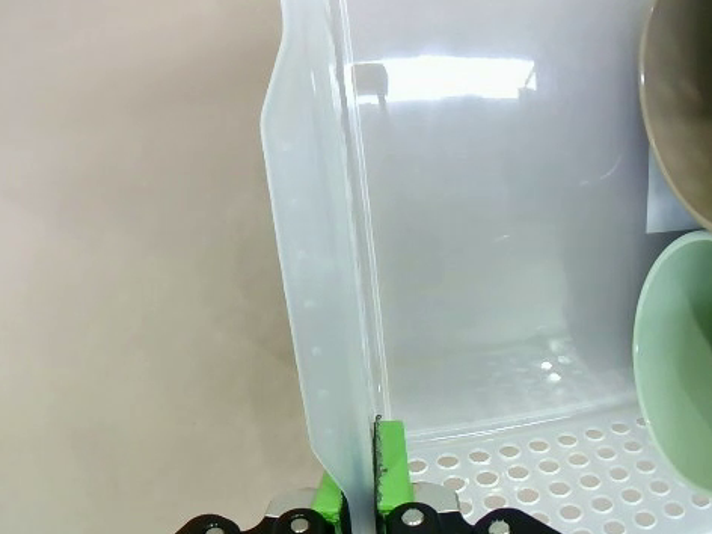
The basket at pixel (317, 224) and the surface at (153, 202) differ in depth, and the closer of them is the basket at pixel (317, 224).
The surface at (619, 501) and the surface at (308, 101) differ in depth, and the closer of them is the surface at (308, 101).
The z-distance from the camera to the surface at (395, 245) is 19.8 cm.
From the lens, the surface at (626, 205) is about 19.8 cm away.
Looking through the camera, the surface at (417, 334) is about 20.8 cm away.
